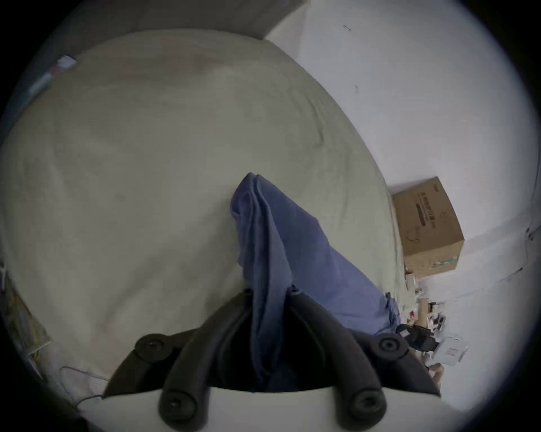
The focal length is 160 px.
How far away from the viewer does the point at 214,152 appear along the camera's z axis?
135mm

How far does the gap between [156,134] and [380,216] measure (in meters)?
0.652

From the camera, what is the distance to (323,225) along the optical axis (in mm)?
213

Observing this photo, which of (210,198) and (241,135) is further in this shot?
(241,135)

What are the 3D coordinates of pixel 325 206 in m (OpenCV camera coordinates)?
(0.082, -0.016, 0.231)

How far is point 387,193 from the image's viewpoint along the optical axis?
0.925 m

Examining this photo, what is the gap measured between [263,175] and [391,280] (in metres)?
0.590

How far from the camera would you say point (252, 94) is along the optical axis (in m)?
0.204

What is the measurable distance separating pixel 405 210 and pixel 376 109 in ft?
2.607

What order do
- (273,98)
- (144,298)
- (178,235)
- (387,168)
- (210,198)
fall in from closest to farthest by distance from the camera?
(144,298) → (178,235) → (210,198) → (273,98) → (387,168)

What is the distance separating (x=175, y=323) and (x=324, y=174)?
0.919 ft

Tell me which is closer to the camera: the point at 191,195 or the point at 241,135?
the point at 191,195

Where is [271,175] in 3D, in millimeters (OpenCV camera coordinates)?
(1, -46, 174)

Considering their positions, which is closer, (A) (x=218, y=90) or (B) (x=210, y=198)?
(B) (x=210, y=198)

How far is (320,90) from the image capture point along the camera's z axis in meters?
0.607

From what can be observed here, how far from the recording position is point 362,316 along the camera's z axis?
0.226 meters

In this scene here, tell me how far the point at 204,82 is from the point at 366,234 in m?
0.420

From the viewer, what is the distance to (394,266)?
20.17 inches

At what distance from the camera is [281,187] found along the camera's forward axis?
0.179 metres

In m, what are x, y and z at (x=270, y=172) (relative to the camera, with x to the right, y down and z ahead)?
(0.000, -0.049, 0.174)

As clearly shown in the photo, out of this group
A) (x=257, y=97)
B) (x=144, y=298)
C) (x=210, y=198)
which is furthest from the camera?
(x=257, y=97)

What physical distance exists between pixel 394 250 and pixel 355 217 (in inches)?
19.18

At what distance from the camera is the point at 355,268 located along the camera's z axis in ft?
0.817
